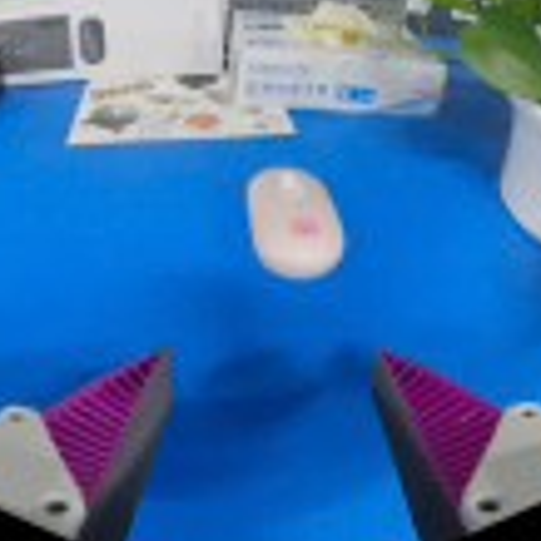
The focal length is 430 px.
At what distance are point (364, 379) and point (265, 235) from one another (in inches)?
4.08

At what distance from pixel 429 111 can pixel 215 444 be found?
0.401 metres

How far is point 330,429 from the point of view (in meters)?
0.213

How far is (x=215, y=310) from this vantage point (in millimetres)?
255

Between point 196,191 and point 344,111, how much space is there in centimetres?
19.8

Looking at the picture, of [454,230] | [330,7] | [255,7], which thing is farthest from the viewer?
[255,7]

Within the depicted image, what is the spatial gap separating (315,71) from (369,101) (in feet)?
0.231

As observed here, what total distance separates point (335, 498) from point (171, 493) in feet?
0.250

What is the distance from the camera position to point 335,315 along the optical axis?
0.857 ft

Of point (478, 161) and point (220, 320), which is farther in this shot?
point (478, 161)

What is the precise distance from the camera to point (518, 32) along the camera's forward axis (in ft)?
0.703

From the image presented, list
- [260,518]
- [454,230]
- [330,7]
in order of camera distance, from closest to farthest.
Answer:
[260,518] < [454,230] < [330,7]

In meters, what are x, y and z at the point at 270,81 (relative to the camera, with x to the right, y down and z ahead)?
(0.000, -0.179, 0.389)

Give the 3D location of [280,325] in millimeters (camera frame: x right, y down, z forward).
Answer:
(6, 32, 253)

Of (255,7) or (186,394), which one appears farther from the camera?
(255,7)

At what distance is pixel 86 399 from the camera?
121 mm

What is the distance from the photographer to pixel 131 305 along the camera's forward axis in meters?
0.251

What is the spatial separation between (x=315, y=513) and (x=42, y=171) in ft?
1.048

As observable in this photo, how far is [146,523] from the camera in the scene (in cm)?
17.0

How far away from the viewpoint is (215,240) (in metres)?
0.291

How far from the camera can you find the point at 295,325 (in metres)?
0.254

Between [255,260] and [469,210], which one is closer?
[255,260]

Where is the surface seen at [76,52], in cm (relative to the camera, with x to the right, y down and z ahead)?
(-21.5, -23.1, 39.9)
